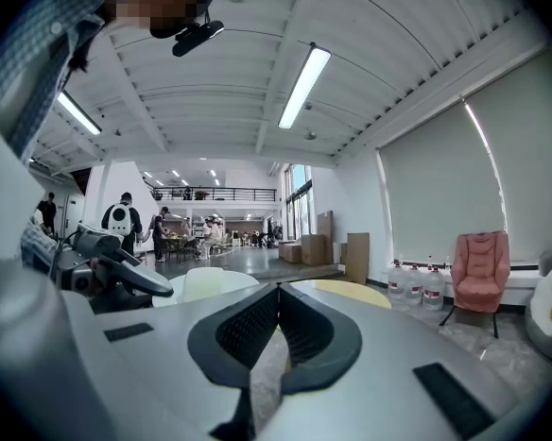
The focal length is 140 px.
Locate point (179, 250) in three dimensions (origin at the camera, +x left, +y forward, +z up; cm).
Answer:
(254.4, 331.8, -80.9)

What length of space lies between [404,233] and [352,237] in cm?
107.2

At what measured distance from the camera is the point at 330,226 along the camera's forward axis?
3.185 meters

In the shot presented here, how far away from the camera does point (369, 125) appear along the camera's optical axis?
1979mm

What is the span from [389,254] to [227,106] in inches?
137.13

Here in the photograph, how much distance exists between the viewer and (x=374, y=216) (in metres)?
2.257

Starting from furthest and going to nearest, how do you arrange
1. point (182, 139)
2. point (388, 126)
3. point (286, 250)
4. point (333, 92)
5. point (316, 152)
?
1. point (286, 250)
2. point (316, 152)
3. point (182, 139)
4. point (388, 126)
5. point (333, 92)

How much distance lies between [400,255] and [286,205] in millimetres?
4430

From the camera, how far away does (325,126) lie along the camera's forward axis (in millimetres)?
2147

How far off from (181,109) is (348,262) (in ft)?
13.438

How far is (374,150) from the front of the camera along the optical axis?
7.198 feet

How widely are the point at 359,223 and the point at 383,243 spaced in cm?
65.6

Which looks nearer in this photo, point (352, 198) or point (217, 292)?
point (217, 292)

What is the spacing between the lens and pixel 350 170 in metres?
2.810

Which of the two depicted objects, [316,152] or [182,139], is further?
[316,152]

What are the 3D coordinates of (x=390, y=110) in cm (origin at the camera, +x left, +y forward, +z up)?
(-181.4, 151.2, 172.5)

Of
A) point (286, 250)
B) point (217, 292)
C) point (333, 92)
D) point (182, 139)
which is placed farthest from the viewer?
point (286, 250)

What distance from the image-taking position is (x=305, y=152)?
3.029 metres

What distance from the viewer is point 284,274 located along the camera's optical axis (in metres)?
2.695

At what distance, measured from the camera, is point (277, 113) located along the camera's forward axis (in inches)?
74.67

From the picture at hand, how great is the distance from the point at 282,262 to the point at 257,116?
3.244m

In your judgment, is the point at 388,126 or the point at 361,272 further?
the point at 361,272

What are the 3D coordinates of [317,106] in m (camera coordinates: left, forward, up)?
(-0.603, 1.710, 1.691)
